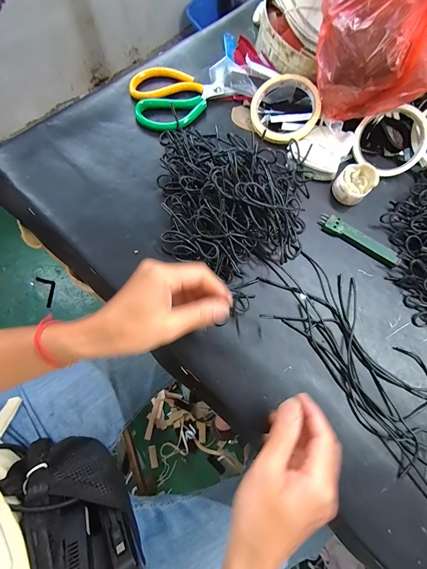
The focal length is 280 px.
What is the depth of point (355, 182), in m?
0.35
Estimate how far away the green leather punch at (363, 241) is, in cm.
36.1
